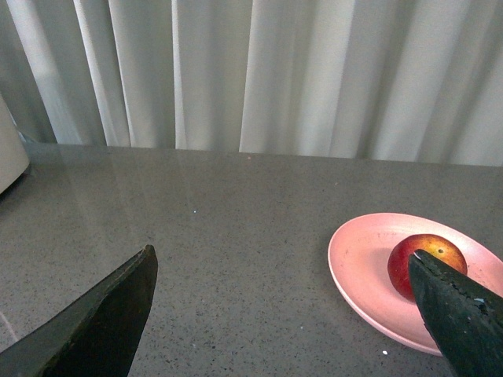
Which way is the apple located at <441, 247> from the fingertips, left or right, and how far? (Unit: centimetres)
Right: 20.4 centimetres.
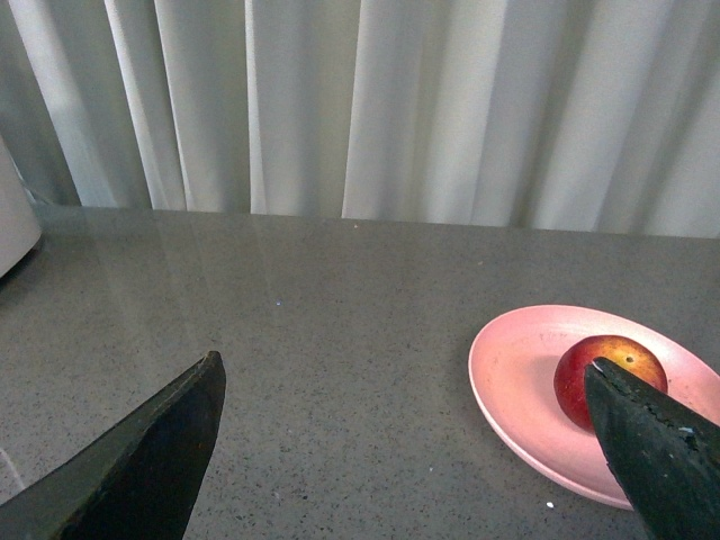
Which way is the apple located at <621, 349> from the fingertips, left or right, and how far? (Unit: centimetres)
Right: 20.1 centimetres.
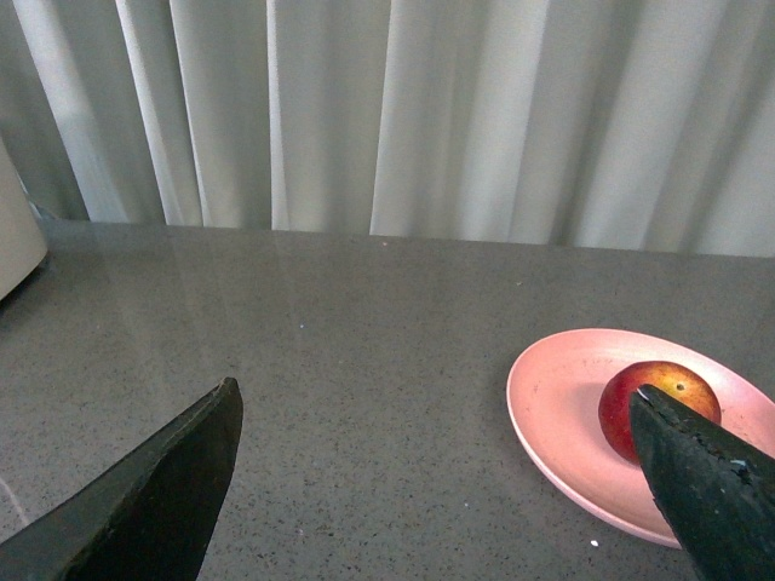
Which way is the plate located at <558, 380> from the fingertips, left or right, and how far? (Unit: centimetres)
Right: 15.3 centimetres.
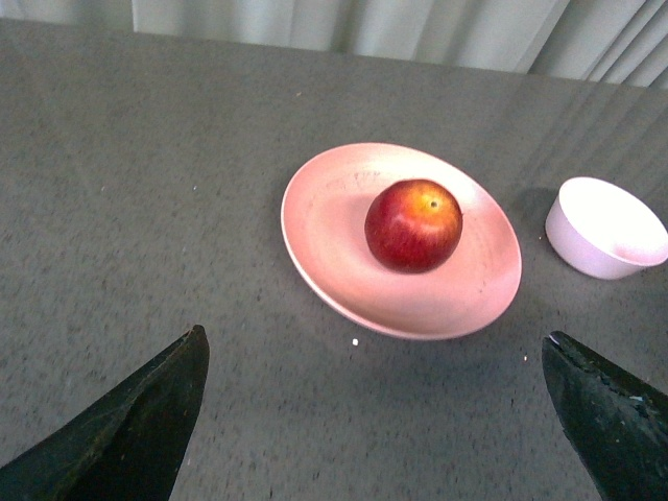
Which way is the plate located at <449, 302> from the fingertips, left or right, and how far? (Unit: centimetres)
Right: 9.1 centimetres.
